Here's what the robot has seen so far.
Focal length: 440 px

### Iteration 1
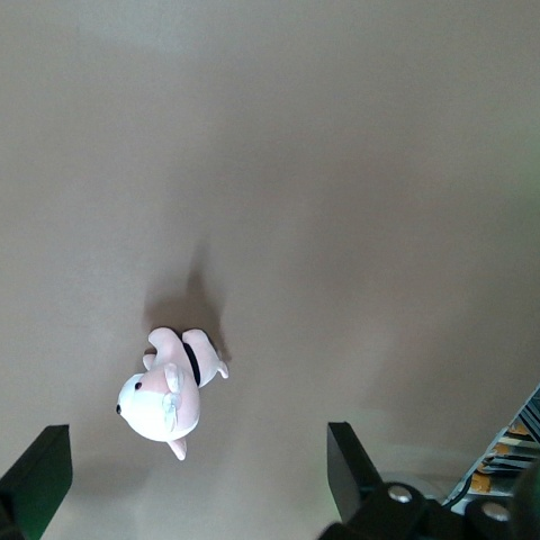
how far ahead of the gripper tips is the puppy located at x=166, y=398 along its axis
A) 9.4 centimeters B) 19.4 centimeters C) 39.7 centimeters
C

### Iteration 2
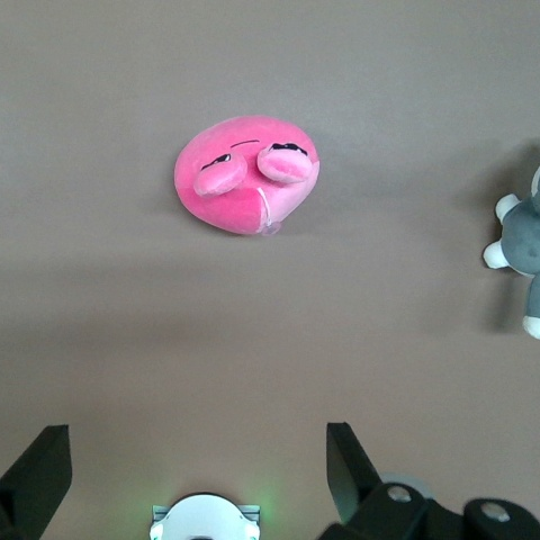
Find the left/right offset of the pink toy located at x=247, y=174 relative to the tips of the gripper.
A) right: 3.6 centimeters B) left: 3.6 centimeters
A
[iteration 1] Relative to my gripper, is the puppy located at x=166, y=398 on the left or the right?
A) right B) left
B
